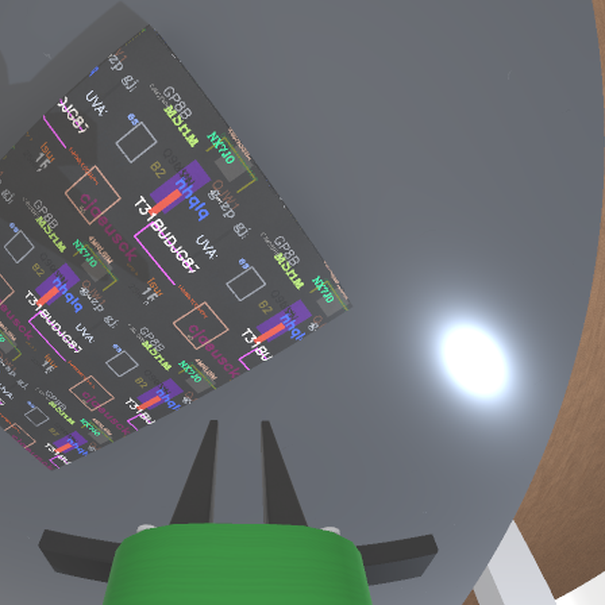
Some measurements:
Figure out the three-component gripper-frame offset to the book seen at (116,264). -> 1.8 inches left, 1.6 inches up and 1.6 inches forward
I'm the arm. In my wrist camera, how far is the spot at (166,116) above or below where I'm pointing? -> 3.7 inches up
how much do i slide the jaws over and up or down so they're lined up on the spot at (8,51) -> 3.8 inches left and 5.1 inches up
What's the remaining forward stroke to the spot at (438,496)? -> Around 2.5 inches
